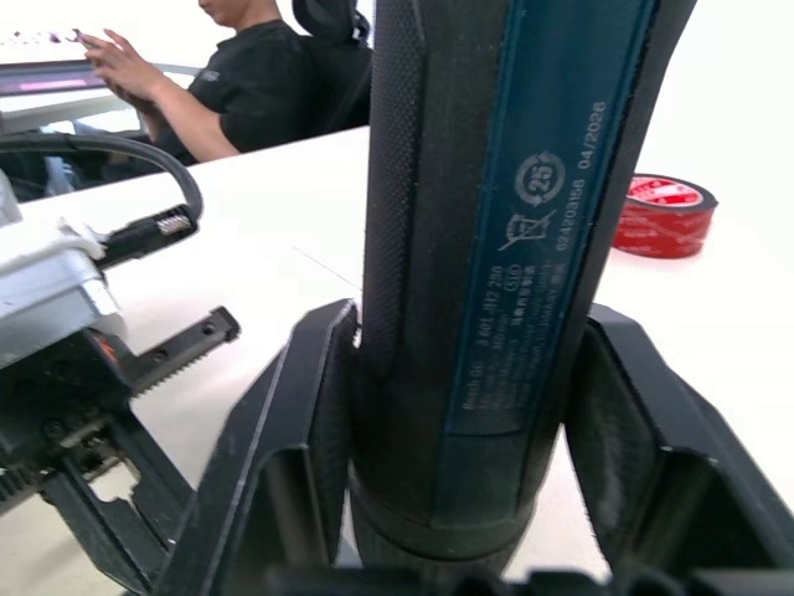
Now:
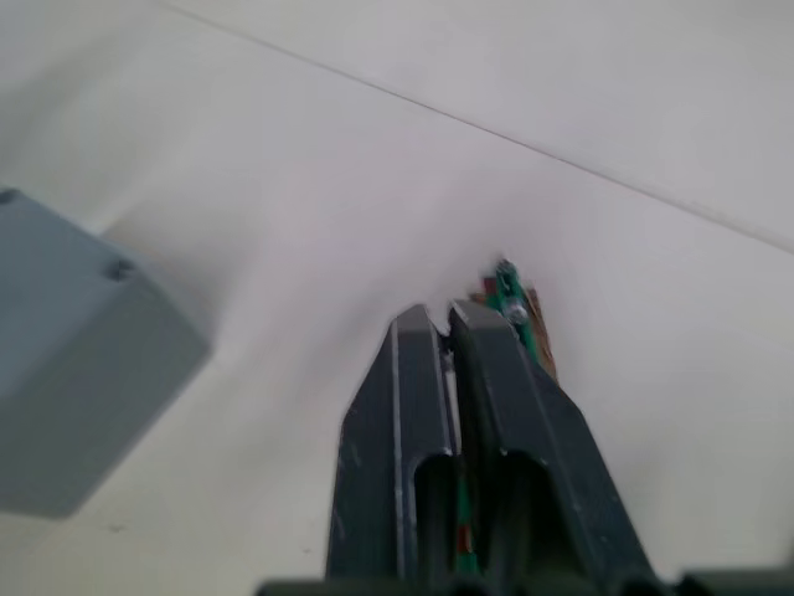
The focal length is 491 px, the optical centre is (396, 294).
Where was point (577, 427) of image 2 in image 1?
on the gripper
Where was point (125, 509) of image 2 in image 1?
out of view
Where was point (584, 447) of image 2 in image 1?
on the gripper
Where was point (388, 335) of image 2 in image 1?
on the gripper
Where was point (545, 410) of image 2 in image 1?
on the gripper
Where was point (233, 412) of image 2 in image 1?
out of view
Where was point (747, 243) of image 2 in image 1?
out of view
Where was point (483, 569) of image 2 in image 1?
on the gripper
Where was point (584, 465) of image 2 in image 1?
on the gripper
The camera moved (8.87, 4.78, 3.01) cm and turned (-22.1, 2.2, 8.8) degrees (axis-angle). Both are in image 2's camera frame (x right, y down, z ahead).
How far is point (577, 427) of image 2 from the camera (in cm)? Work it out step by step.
Match in image 1: it moves with the camera, so can't triangulate
Depth by eye ~ 6.5 cm
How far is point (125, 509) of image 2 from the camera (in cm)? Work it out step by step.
Match in image 1: out of view, so can't triangulate
Depth by eye ~ 15.1 cm
